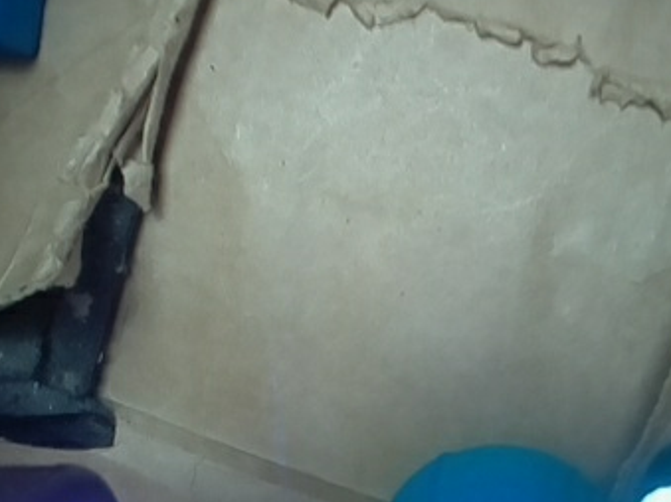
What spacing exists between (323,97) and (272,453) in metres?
0.071

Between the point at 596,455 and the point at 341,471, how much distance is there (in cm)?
4.8

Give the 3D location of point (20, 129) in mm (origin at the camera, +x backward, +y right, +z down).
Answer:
(-138, -67, -26)

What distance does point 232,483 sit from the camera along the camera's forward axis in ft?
0.428

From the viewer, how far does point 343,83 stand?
12.7 centimetres

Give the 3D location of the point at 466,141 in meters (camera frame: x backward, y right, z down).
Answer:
(-0.123, 0.024, -0.021)

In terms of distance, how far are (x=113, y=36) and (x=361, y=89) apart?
5.3cm

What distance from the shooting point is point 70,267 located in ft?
0.377

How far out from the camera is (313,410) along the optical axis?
0.418 ft

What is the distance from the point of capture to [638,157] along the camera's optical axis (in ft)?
0.385

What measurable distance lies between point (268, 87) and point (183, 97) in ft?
0.058

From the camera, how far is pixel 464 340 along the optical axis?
122 millimetres

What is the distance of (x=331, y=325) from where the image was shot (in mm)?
127

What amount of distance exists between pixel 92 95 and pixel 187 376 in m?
0.061

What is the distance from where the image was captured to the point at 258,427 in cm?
12.9

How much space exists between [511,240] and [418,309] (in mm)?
22

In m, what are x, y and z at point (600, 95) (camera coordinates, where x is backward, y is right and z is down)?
(-0.118, 0.049, -0.029)

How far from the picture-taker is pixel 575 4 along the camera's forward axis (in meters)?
0.120
